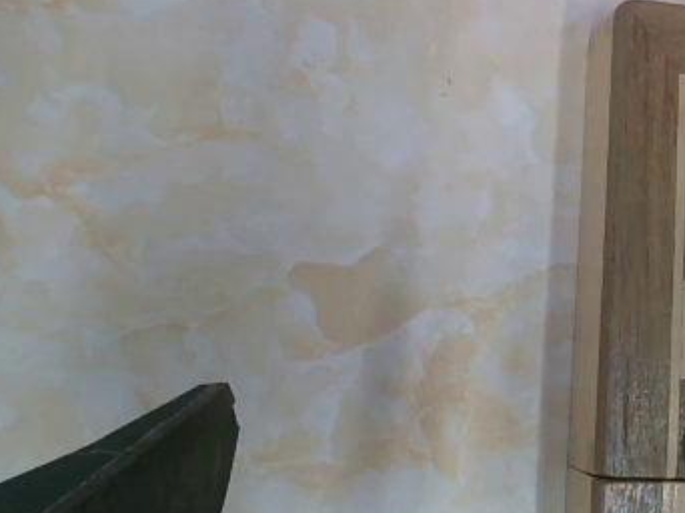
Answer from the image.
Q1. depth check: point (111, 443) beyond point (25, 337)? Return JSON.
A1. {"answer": false}

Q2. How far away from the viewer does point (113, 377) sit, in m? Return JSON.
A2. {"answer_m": 0.236}

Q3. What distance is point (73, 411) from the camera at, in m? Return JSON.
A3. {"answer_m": 0.235}

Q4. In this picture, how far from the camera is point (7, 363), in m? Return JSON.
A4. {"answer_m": 0.236}

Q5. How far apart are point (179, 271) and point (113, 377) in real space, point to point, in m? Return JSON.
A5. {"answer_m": 0.036}

